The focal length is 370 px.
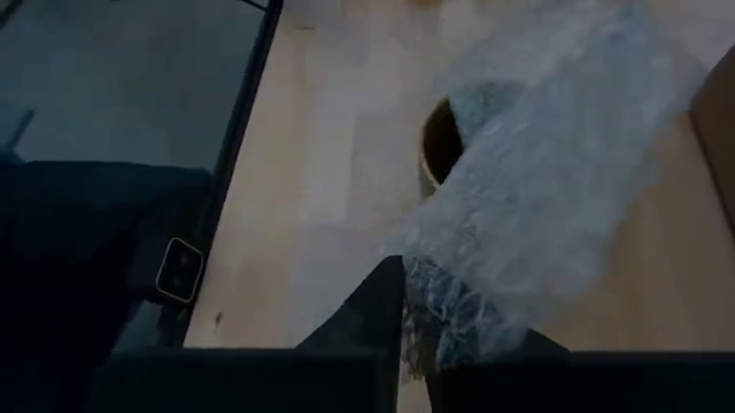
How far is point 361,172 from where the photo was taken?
358mm

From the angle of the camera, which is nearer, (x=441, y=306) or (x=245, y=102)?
(x=441, y=306)

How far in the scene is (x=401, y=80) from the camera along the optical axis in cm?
41.5

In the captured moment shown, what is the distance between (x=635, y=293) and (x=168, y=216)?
0.41 m

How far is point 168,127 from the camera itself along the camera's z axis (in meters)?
0.43

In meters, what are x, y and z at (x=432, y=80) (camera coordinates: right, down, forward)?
(0.071, -0.140, 0.410)

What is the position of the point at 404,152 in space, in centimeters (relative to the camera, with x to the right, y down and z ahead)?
(3.6, -5.5, 36.5)

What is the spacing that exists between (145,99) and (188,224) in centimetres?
22.1

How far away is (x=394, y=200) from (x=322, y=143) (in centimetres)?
10.2

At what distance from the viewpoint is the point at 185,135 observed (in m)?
0.41

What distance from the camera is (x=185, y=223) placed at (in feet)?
1.14

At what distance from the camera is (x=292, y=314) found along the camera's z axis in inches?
11.69

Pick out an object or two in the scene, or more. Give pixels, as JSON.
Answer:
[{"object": "bubble wrap", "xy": [551, 182]}]

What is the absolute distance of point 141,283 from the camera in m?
0.27

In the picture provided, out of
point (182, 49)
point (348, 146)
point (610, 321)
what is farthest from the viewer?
point (182, 49)

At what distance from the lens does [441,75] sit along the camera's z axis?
41.2 centimetres

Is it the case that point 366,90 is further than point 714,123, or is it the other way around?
point 366,90

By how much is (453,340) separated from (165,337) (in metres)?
0.31
